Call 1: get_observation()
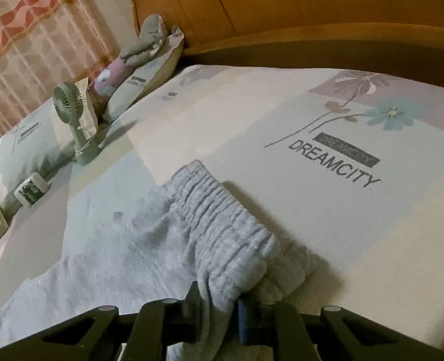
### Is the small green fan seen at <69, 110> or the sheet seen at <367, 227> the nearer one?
the sheet

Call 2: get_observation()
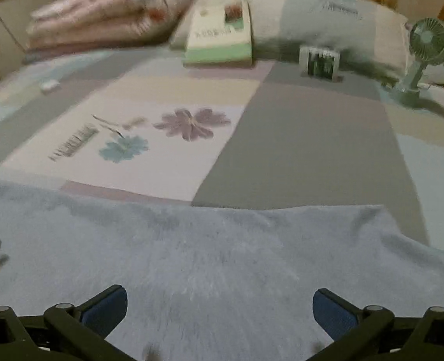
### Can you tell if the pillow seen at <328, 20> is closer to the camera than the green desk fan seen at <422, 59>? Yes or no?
no

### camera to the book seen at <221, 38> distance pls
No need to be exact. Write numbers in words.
twenty-six inches

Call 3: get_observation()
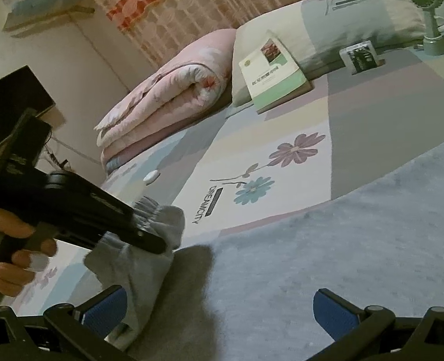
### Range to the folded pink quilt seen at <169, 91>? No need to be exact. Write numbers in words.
forty-four inches

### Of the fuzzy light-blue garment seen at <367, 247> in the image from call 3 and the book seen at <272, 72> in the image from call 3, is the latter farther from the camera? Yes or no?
yes

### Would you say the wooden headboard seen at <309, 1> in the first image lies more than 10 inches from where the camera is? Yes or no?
yes

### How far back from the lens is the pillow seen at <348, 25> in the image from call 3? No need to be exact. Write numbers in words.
twenty-six inches

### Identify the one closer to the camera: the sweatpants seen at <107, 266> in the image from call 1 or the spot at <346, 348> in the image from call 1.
the spot at <346, 348> in the image from call 1

